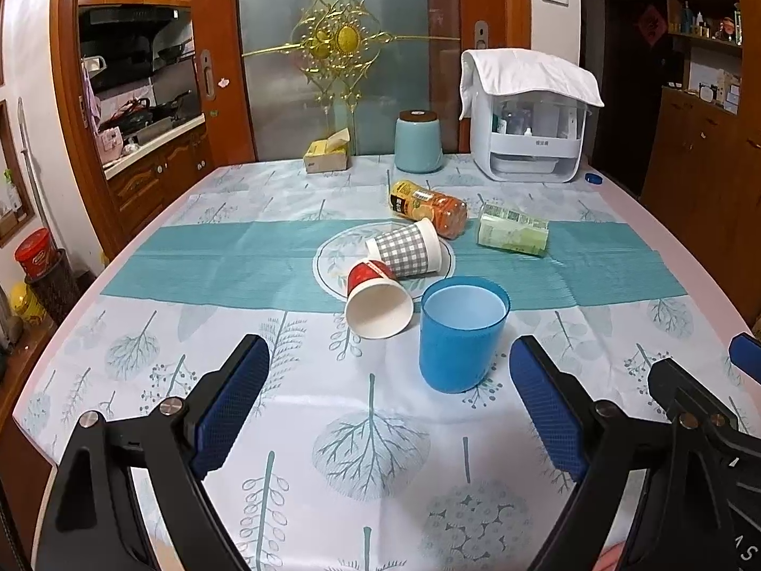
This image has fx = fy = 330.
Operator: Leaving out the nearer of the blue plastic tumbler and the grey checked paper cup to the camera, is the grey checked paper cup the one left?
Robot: yes
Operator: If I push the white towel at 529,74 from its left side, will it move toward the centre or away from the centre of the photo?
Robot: away from the centre
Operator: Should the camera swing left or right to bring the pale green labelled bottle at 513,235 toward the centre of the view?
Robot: right
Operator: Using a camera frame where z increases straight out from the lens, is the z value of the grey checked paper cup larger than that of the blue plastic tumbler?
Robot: yes
